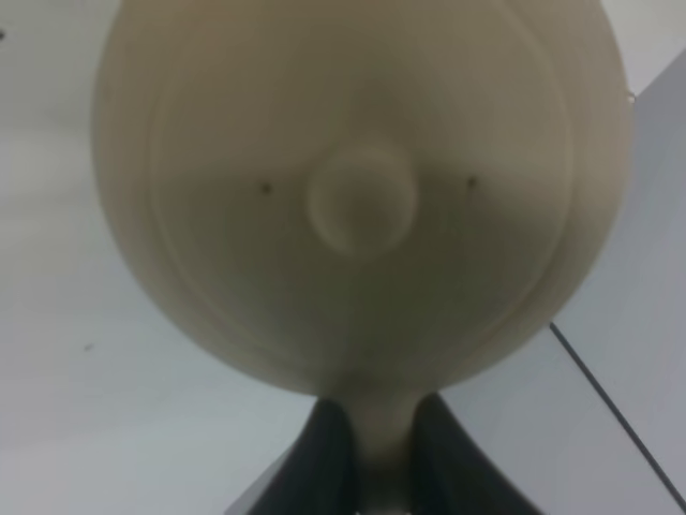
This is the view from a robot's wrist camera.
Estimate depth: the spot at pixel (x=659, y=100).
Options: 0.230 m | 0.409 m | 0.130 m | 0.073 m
0.409 m
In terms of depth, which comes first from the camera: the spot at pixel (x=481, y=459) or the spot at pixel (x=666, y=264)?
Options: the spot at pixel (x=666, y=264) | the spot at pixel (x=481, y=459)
the spot at pixel (x=481, y=459)
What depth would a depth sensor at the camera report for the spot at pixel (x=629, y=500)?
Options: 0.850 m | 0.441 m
0.441 m
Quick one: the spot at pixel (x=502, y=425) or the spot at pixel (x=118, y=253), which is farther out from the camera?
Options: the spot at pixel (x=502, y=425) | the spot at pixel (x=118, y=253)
the spot at pixel (x=502, y=425)
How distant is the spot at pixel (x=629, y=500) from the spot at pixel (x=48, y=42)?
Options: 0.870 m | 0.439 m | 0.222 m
0.439 m
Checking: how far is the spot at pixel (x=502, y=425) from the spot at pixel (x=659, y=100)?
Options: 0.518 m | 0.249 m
0.249 m
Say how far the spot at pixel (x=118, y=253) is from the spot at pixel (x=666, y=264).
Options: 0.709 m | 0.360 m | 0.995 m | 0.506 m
0.360 m
